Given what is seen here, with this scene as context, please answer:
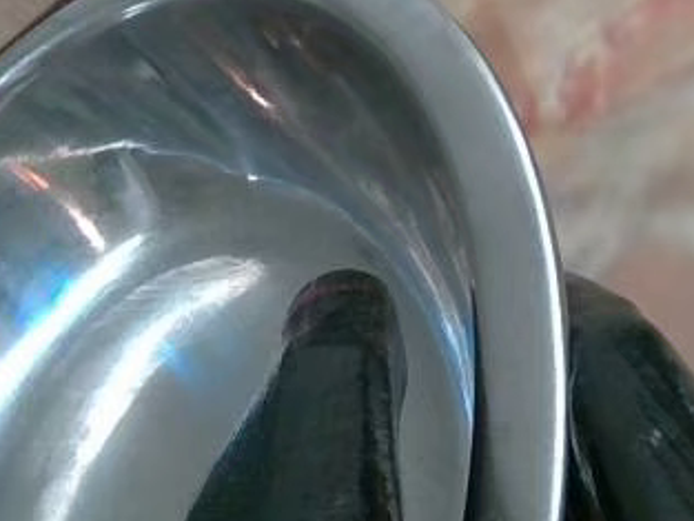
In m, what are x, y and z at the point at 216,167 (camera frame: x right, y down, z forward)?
(-0.024, -0.017, 0.166)

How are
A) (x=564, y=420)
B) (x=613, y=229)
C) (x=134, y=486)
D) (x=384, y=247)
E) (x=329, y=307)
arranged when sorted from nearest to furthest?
(x=564, y=420)
(x=329, y=307)
(x=384, y=247)
(x=134, y=486)
(x=613, y=229)

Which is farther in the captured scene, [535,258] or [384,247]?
[384,247]

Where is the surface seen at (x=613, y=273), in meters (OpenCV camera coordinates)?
(0.055, 0.003, 0.185)

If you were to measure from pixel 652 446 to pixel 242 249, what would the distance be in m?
0.11

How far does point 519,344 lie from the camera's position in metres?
0.07

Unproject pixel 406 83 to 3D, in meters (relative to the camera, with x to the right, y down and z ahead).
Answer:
(0.007, -0.020, 0.098)

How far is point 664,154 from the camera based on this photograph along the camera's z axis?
0.20 m

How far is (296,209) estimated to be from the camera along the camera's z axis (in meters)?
0.16

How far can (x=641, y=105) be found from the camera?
0.706 ft

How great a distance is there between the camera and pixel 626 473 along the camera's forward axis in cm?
6.4

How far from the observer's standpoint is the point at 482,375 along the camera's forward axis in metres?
0.07

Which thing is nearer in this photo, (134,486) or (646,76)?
(134,486)

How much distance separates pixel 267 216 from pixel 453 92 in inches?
2.97

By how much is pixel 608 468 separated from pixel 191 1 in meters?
0.10

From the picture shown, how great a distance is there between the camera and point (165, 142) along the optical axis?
16.8 centimetres

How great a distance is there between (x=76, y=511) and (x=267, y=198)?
0.236 feet

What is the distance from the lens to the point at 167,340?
0.575ft

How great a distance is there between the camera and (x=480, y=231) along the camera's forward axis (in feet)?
0.26

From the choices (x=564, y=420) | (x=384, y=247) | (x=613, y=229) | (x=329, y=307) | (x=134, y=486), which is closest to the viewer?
(x=564, y=420)

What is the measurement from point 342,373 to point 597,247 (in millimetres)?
131

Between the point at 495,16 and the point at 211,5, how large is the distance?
17.7 cm

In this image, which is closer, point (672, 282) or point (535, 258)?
point (535, 258)
